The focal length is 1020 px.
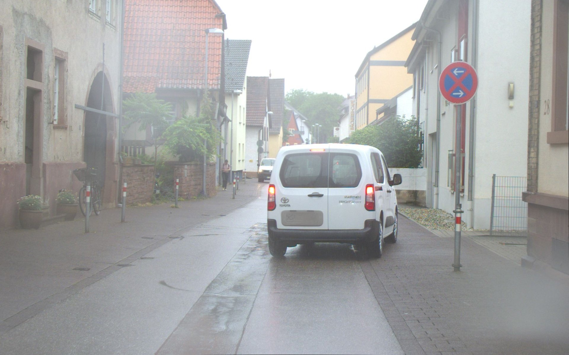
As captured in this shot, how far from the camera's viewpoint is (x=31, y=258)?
563 inches

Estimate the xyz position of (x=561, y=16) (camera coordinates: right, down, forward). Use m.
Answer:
(3.76, -2.12, 13.71)

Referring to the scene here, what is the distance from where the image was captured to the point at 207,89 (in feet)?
129

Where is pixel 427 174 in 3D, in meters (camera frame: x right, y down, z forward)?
(5.61, 0.00, 39.30)

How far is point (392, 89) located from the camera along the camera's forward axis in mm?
73779

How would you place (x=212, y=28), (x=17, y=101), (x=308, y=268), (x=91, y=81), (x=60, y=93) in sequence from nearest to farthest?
(x=308, y=268) → (x=17, y=101) → (x=60, y=93) → (x=91, y=81) → (x=212, y=28)

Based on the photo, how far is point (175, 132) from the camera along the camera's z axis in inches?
1560

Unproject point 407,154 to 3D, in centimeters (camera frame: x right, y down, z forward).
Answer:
(487, -77, 3961)

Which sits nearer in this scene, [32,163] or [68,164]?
[32,163]

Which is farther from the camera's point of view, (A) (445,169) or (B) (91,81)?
(A) (445,169)

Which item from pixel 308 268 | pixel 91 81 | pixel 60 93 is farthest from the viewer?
pixel 91 81

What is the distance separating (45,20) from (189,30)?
68.8 ft

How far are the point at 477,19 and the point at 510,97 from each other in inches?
155

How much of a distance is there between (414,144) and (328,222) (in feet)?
81.8

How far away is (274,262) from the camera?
1531 cm

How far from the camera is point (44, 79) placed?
2126 centimetres

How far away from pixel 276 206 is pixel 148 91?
60.8 ft

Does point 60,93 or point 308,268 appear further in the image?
point 60,93

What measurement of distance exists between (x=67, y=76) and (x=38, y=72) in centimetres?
161

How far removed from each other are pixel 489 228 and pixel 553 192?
930 cm

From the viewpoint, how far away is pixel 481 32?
24913 mm

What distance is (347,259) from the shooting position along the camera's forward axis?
1602 cm

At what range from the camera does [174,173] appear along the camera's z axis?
37.1 meters
